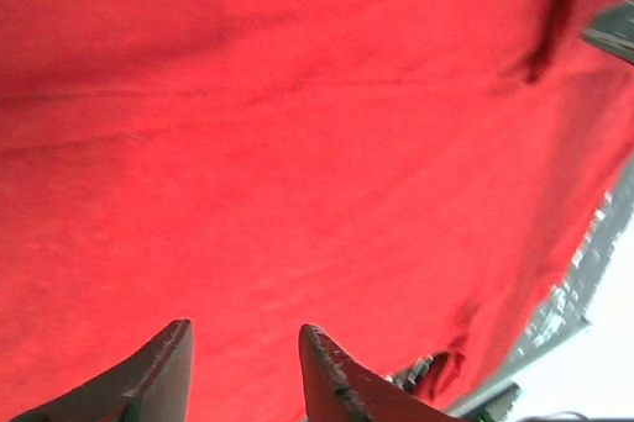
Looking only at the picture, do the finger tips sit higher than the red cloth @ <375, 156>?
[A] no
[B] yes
[A] no
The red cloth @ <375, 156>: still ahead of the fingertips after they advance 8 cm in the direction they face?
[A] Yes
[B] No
[A] Yes
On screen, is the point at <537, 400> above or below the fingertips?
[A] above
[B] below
[B] below
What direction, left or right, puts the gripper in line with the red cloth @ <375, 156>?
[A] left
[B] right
[B] right
